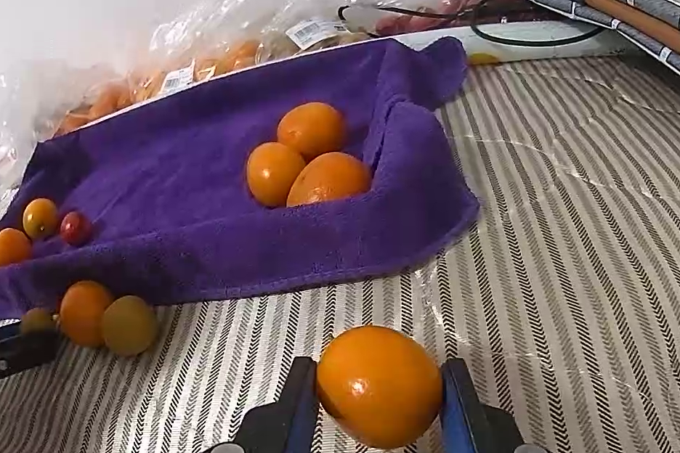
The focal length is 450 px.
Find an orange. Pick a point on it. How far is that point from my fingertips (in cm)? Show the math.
Where the fingertips would meet: pixel (382, 380), depth ≈ 12.9 cm
Orange: pixel (379, 384), depth ≈ 10.1 cm
Ahead = object depth − fingertip depth = 10.1 − 12.9 = -2.8 cm
Right of the fingertips ≈ -0.1 cm
Down from the fingertips ≈ -0.7 cm
Total distance = √(ahead² + right² + down²) = √((-2.8)² + (-0.1)² + (-0.7)²) = 2.9 cm
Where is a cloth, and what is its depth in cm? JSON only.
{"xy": [158, 178], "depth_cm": 29.9}
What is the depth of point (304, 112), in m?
0.24
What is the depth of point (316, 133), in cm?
24.1
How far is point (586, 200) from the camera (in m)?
0.19
